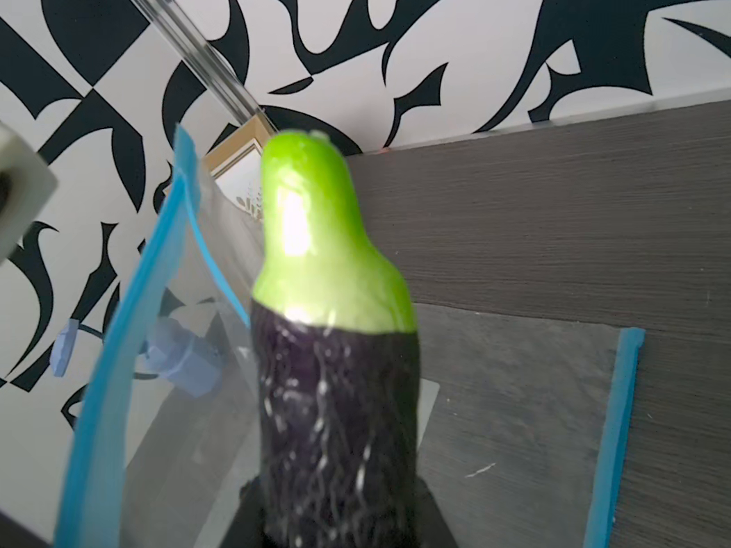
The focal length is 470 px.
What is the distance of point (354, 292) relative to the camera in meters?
0.071

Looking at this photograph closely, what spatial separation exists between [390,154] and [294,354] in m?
0.582

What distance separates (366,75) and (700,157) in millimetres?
368

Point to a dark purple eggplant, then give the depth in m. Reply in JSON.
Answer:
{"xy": [335, 389], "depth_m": 0.069}

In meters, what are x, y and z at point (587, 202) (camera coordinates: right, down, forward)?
(0.194, -0.061, 0.417)

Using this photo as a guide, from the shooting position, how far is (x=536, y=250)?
0.418 meters

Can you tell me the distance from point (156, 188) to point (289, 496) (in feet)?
2.186

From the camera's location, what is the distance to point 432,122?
60.2 centimetres

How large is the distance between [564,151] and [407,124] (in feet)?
0.754

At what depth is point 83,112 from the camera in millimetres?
572

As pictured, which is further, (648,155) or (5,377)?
(5,377)

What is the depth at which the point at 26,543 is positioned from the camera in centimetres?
9.4

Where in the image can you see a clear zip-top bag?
(162, 389)

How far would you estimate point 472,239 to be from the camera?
0.466 meters

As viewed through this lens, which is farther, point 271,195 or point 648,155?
point 648,155

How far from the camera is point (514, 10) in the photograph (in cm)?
44.1

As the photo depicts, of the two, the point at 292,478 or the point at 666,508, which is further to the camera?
the point at 666,508

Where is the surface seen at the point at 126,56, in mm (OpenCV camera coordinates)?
(-330, -280, 604)

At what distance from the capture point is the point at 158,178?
65.2 centimetres
